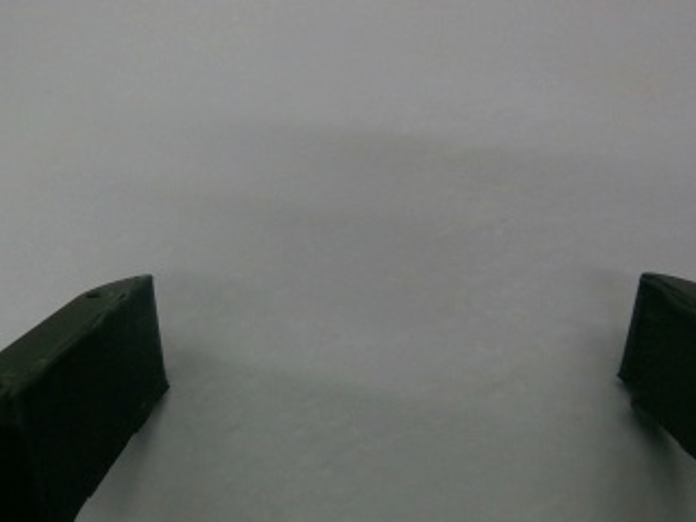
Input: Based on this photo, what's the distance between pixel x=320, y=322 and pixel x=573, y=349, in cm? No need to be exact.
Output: That's roughly 5 cm.
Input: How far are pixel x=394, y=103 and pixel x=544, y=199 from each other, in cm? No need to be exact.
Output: My estimate is 5 cm.
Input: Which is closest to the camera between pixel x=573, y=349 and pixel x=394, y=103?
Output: Pixel x=573, y=349, by the look of it.
